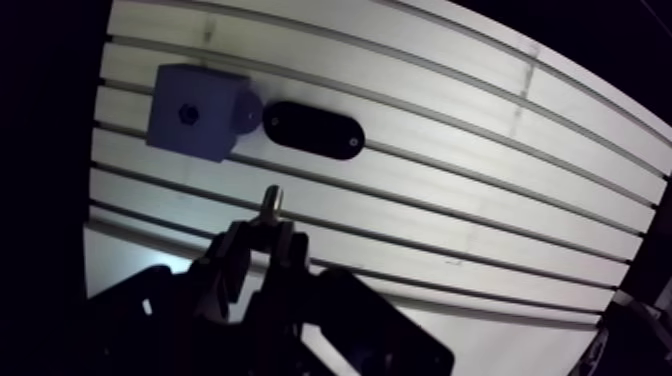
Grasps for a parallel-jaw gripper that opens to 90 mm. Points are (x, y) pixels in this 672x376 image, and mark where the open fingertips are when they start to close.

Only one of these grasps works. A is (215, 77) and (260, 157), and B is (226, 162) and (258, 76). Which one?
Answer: B

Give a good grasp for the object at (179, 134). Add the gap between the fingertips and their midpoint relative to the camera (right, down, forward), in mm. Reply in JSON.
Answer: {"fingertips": [[227, 160], [231, 68]], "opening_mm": 88, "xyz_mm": [-96, -77, 343]}

